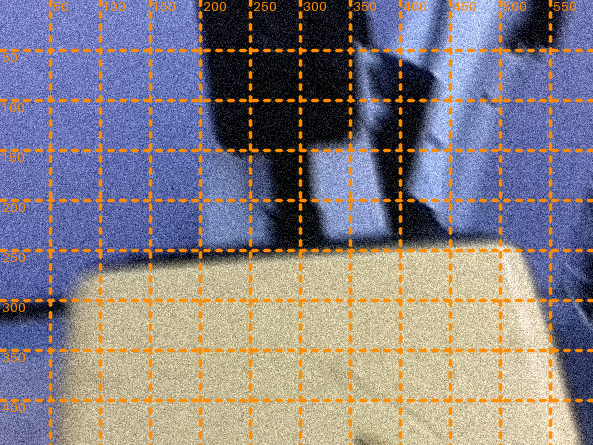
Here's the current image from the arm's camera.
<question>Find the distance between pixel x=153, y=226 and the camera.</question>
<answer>Around 69.3 cm</answer>
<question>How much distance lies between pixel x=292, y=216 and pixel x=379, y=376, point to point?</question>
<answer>Around 12.3 cm</answer>
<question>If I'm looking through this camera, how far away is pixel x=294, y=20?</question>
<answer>Around 16.2 cm</answer>
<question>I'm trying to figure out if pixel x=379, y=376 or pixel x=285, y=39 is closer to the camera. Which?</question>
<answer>Pixel x=379, y=376</answer>
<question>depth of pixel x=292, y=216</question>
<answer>Around 19.8 cm</answer>
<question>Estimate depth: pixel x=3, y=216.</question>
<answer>Around 67.2 cm</answer>
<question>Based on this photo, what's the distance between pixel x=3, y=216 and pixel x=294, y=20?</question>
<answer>Around 58.0 cm</answer>
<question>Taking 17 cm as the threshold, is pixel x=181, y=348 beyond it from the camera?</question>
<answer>No</answer>
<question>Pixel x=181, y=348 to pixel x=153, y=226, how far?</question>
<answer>Around 62.5 cm</answer>
